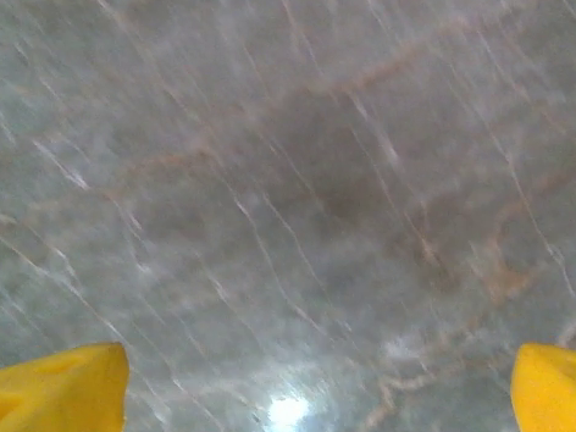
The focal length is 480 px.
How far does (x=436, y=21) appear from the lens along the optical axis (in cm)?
12.5

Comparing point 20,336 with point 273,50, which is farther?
point 20,336

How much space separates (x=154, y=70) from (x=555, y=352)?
0.387ft

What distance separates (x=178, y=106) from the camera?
0.134 m

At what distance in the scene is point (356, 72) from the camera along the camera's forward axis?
0.129m

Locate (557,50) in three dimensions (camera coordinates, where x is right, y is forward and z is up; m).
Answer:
(0.074, 0.124, 0.046)

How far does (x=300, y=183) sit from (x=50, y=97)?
75 millimetres

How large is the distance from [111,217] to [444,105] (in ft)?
0.328

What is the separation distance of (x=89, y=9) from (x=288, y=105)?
0.200 feet

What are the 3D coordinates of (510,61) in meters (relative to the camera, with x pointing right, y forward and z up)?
(0.061, 0.125, 0.043)

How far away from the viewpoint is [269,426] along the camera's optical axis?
14.9cm

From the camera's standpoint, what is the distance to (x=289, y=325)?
14.3cm

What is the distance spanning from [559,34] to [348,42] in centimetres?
5.8

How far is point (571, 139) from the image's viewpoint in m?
0.127

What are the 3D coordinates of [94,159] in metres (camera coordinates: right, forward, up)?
(-0.055, 0.139, 0.016)

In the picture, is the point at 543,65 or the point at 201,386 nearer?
the point at 543,65

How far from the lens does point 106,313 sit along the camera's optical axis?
146 millimetres

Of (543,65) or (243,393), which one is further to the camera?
(243,393)

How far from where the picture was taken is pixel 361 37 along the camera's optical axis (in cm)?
12.7

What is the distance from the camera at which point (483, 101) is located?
12.7cm
